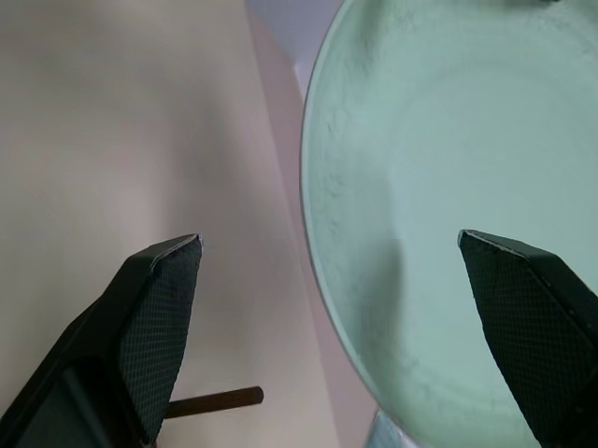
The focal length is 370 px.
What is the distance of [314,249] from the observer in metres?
0.090

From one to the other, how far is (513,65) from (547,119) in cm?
2.7

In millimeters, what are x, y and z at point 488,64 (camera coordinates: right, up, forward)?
(73, 60, 138)

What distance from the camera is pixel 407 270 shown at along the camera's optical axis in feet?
0.380

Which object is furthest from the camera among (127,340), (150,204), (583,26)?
(150,204)

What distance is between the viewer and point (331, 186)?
105mm

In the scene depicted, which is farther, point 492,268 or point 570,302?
point 492,268

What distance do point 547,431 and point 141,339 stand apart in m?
0.076

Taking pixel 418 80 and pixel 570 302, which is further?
pixel 418 80

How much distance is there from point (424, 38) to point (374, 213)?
0.210 feet

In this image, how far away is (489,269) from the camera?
0.088 metres

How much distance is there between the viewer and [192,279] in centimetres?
9.5

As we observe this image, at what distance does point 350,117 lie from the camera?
0.113 m

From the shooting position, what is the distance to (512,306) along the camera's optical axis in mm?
78

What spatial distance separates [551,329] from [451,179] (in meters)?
0.074

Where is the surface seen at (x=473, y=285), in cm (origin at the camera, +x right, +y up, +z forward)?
(4.6, -1.6, 9.5)

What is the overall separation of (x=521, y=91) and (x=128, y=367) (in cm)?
16.4

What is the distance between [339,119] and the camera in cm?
11.0

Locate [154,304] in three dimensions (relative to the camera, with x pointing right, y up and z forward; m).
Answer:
(-0.027, -0.015, 0.070)

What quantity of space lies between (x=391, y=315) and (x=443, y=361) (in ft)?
0.088

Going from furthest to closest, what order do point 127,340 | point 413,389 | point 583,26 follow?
point 583,26 > point 413,389 > point 127,340

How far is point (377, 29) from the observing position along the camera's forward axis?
113 millimetres

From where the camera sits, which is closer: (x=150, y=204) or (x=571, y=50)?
(x=571, y=50)
